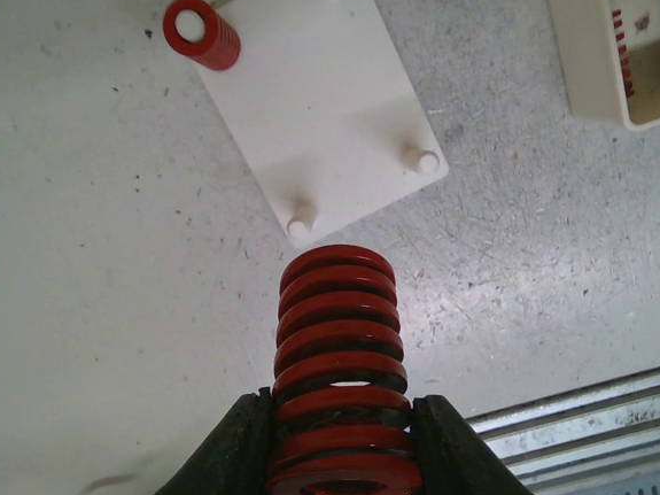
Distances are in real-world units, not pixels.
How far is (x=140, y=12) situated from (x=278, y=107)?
110mm

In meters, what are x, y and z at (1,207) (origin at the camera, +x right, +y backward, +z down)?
(-0.238, -0.331, -0.029)

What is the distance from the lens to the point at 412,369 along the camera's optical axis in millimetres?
348

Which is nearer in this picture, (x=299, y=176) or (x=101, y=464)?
(x=299, y=176)

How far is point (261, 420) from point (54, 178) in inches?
12.58

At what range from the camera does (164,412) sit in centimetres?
36.4

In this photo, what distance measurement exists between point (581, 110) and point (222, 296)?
28.0 centimetres

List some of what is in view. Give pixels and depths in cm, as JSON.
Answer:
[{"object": "small spring", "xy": [201, 33], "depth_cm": 23.6}, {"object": "white peg plate", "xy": [316, 97], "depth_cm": 29.4}]

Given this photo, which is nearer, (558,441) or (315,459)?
(315,459)

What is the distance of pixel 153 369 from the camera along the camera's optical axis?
14.01 inches

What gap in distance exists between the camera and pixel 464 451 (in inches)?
2.49

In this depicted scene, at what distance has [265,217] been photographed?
32.6 cm

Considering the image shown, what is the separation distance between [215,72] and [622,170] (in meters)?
0.29

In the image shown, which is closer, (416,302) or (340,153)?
(340,153)

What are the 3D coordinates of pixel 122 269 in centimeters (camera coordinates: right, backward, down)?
(-15.5, -33.9, 1.7)

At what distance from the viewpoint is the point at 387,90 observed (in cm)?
29.1

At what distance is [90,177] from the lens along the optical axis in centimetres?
32.4

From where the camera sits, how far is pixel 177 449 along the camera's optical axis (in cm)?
37.2
